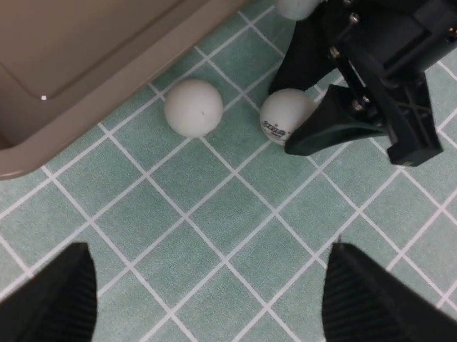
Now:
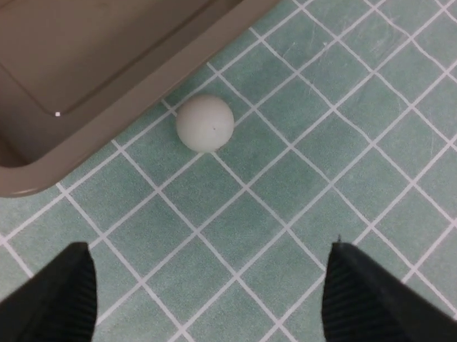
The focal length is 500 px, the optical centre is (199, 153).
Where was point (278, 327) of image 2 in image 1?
[266, 311]
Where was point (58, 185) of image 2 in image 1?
[44, 169]
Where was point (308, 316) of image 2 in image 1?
[296, 300]
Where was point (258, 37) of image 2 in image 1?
[247, 22]
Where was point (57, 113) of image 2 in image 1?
[43, 97]
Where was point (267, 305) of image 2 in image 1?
[256, 288]
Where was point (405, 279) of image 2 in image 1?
[392, 264]
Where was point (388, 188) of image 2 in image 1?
[377, 173]
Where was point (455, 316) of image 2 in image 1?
[442, 301]
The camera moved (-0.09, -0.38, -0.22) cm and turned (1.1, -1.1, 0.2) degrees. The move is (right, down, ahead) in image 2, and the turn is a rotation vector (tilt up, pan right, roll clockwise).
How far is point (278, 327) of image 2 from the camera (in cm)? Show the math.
Same point in image 1: (266, 311)
Lens distortion: small
Without the rotation = (266, 311) rotated by (-1.1, 1.1, -0.2) degrees = (277, 322)
Shift in y = 322 - 327 = -5 px, too small to triangulate
Depth by eye: about 31.7 cm
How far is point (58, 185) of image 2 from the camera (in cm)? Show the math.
Same point in image 1: (44, 169)
Lens distortion: small
Without the rotation = (44, 169) rotated by (-1.1, 1.1, -0.2) degrees = (54, 179)
Shift in y = 179 - 185 = -6 px, too small to triangulate
Depth by eye: about 33.5 cm
